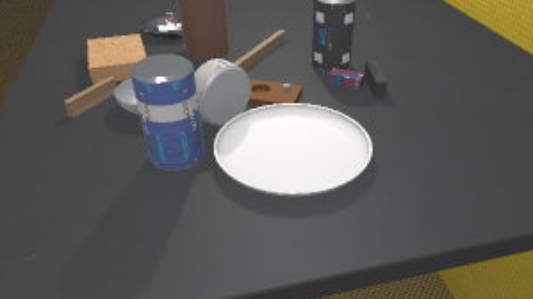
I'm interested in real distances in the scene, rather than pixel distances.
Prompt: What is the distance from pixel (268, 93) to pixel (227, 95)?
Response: 9 centimetres

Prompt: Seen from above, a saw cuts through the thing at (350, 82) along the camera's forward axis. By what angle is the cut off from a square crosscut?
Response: 26°

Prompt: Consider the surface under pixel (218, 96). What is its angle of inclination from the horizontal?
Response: 90°

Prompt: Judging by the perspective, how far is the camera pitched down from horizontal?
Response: 35°

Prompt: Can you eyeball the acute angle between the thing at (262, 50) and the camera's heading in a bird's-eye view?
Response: 29°

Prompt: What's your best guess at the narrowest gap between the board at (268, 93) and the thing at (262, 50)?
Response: 3 centimetres

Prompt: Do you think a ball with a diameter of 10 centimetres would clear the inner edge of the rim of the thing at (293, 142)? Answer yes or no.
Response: yes

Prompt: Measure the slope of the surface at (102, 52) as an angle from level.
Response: 0°

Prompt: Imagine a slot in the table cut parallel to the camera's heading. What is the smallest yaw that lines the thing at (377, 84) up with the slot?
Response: 1°

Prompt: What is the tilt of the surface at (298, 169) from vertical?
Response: 90°

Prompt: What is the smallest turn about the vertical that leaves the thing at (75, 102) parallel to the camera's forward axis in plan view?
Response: 30°

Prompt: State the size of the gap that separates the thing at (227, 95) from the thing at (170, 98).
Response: 2 centimetres

